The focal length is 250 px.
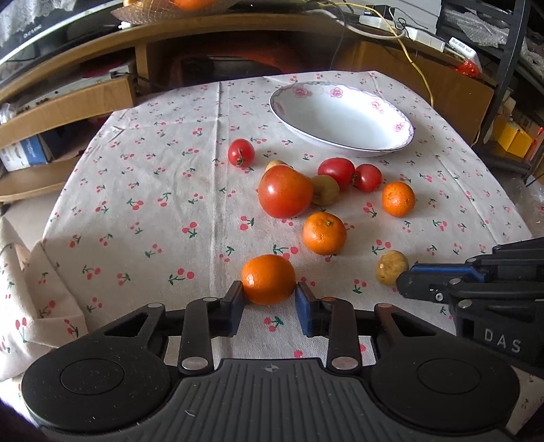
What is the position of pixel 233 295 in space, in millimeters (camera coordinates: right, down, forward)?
(-19, 33, 124)

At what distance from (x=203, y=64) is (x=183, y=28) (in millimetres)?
124

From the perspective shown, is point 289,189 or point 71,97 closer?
point 289,189

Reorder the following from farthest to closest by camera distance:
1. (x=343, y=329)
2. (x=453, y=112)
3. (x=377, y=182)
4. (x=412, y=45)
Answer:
(x=453, y=112)
(x=412, y=45)
(x=377, y=182)
(x=343, y=329)

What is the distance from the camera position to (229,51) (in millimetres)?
401

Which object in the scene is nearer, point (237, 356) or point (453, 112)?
point (237, 356)

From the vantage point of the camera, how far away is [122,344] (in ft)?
0.201

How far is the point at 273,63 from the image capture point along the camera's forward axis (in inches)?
15.94

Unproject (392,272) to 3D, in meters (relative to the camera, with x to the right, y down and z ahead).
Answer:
(0.087, 0.030, 0.165)

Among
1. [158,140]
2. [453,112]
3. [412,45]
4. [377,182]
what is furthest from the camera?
[453,112]

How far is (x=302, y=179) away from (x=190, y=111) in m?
0.235

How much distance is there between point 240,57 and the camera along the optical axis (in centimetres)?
40.1

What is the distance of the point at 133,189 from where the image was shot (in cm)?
22.3

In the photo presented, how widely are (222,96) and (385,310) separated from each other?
1.249 feet

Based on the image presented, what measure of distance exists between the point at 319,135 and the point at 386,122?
0.363 ft

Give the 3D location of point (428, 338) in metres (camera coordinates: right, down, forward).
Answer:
(0.050, 0.034, 0.064)

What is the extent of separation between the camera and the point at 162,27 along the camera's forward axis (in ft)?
0.892

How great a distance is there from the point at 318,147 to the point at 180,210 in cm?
16.8

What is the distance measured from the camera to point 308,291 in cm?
13.2

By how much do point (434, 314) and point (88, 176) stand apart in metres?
0.368

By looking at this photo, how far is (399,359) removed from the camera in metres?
0.057

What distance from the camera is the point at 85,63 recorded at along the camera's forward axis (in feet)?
1.143

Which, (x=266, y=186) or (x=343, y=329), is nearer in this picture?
(x=343, y=329)
